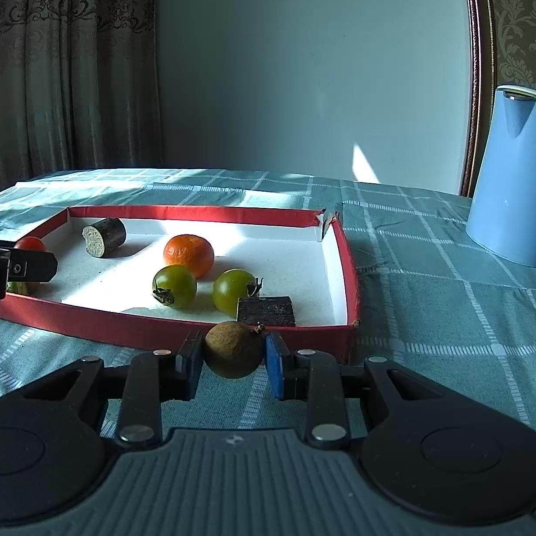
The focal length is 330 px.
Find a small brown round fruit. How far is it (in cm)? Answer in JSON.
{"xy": [233, 349], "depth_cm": 12.8}
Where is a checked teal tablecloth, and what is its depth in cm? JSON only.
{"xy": [456, 317], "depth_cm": 22.2}
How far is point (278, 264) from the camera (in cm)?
30.7
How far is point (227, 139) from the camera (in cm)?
122.8
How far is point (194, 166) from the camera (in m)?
1.352
